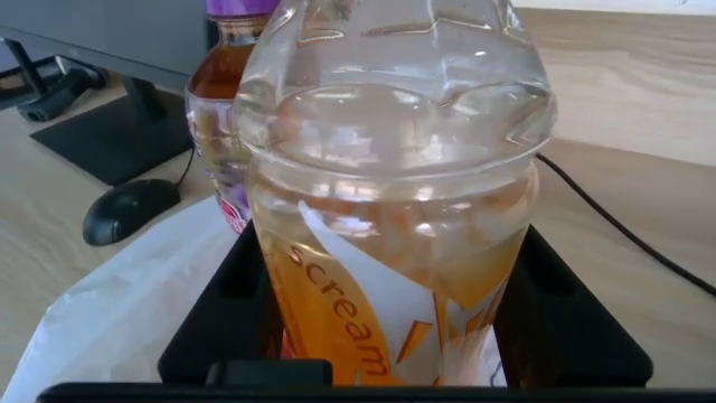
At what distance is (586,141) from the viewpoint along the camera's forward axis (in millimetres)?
386

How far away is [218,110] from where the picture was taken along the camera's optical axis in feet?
0.381

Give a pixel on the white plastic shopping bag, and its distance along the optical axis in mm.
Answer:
[123,292], 174 mm

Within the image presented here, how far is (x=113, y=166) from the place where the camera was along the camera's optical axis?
0.414 m

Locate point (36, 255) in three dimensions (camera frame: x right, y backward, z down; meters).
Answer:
(-0.296, -0.335, 0.047)

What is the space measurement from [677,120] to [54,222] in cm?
61.0

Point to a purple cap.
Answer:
[242,7]

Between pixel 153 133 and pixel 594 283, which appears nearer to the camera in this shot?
pixel 594 283

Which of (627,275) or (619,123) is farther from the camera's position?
(619,123)

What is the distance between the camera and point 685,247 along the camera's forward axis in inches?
10.66

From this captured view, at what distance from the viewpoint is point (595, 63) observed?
1.123 ft

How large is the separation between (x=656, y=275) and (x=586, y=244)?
0.149ft

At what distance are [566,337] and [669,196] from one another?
0.337m

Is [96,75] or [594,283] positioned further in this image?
[96,75]

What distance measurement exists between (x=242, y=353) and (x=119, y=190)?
1.091 feet

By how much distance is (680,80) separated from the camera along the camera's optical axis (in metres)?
0.318

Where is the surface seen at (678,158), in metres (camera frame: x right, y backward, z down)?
(0.308, -0.351, -0.045)

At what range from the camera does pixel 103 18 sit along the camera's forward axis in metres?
0.345

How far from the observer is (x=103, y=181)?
1.309ft
